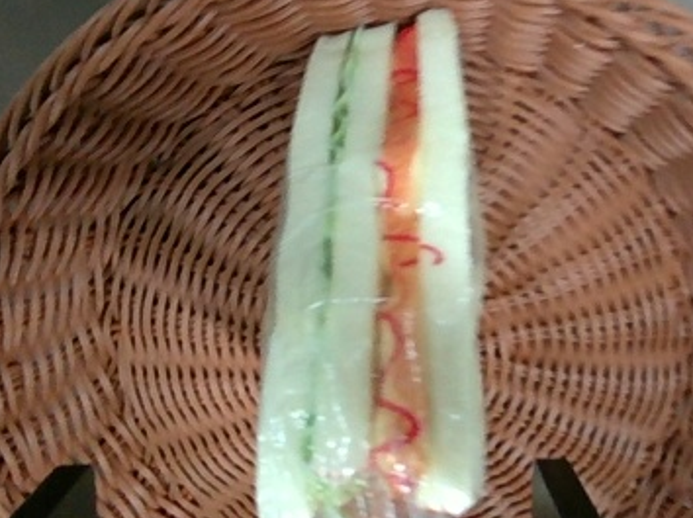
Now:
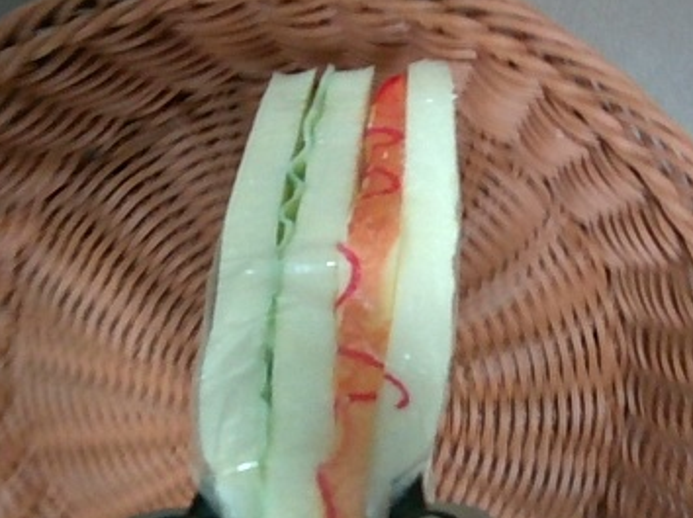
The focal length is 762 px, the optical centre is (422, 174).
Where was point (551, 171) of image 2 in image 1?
[578, 88]
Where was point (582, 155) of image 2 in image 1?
[604, 61]
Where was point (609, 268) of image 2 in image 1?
[650, 168]
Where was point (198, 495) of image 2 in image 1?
on the gripper
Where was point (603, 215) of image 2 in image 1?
[635, 117]
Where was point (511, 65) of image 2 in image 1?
out of view
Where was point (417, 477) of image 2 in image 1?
on the gripper
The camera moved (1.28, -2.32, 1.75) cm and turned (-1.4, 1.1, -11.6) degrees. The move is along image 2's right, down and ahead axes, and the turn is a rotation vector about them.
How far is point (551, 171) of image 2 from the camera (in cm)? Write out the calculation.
Same point in image 1: (578, 88)
Lens distortion: small
With the camera's turn undone = (578, 88) rotated by (1.4, -1.1, 11.6) degrees = (579, 101)
Shift in y = 101 - 171 = -70 px
Pixels from centre = 101 - 174 = -73 px
Depth = (focal length * move down - pixels from centre * move ahead) / shift = (762 * (-2.32) - (-73) * 1.75) / (-70) = (-1767.84 - (-127.75)) / (-70) = -1640.09 / (-70) = 23.4 cm
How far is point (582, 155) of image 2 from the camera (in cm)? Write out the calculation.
Same point in image 1: (604, 61)
Lens distortion: small
With the camera's turn undone = (604, 61) rotated by (1.4, -1.1, 11.6) degrees = (610, 80)
Shift in y = 80 - 155 = -75 px
Pixels from centre = 80 - 174 = -94 px
Depth = (focal length * move down - pixels from centre * move ahead) / shift = (762 * (-2.32) - (-94) * 1.75) / (-75) = (-1767.84 - (-164.5)) / (-75) = -1603.34 / (-75) = 21.4 cm
